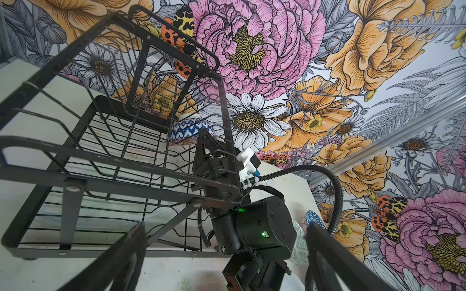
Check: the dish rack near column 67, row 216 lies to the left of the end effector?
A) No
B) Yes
B) Yes

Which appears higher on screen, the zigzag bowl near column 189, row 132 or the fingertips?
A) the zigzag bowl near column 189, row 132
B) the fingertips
A) the zigzag bowl near column 189, row 132

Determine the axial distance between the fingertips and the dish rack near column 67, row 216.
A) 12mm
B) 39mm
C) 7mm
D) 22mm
B) 39mm

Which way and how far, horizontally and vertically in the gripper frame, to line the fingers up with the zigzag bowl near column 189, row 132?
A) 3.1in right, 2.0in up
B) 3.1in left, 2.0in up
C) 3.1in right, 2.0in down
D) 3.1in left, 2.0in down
D) 3.1in left, 2.0in down

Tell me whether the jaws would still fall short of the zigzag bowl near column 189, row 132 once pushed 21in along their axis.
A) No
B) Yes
A) No

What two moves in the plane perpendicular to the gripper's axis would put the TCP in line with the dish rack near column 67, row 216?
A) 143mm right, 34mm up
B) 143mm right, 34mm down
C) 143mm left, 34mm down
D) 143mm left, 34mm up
C) 143mm left, 34mm down

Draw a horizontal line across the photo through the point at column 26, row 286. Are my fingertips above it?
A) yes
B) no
A) yes

